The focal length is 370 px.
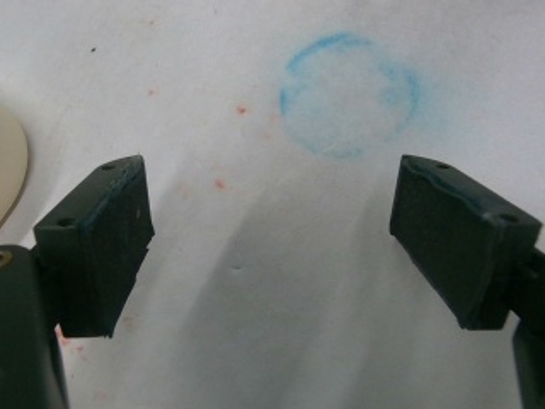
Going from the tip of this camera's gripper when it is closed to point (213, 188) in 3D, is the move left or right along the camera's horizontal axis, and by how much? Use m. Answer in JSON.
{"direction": "left", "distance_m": 0.019}

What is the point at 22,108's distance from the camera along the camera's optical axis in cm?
16.5

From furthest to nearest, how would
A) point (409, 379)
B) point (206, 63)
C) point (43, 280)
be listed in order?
point (206, 63), point (409, 379), point (43, 280)

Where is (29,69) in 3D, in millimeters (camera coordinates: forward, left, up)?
(172, 118, 66)

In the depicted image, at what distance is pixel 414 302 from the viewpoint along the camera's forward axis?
0.341ft

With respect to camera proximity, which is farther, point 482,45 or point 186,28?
point 186,28

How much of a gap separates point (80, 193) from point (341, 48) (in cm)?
10.4

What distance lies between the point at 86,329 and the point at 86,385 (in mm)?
67

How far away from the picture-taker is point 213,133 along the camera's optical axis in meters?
0.136

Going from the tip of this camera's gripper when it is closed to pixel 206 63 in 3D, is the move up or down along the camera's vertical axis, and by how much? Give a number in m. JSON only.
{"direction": "up", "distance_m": 0.052}

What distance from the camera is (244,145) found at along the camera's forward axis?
5.17 inches

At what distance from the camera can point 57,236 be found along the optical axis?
0.060m

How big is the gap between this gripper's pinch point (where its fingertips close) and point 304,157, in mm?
23

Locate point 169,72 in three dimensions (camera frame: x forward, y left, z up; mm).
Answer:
(150, 43, 54)

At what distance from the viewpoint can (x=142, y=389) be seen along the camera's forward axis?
0.113 m

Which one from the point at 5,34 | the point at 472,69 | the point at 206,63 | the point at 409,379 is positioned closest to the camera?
the point at 409,379

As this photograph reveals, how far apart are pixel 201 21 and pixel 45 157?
0.088 metres

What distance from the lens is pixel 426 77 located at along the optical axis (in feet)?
0.406

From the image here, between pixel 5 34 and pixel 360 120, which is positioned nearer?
pixel 360 120

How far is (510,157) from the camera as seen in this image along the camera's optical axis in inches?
4.35

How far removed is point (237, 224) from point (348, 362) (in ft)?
0.174

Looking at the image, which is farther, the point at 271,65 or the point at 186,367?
the point at 271,65

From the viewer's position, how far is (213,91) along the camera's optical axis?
5.58 inches

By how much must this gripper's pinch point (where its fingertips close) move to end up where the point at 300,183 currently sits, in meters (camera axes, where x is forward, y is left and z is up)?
(0.014, -0.010, 0.002)

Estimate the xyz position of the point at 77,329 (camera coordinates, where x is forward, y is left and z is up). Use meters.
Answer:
(0.066, 0.036, -0.023)

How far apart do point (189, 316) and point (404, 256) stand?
0.068 m

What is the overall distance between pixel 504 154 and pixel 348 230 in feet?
0.165
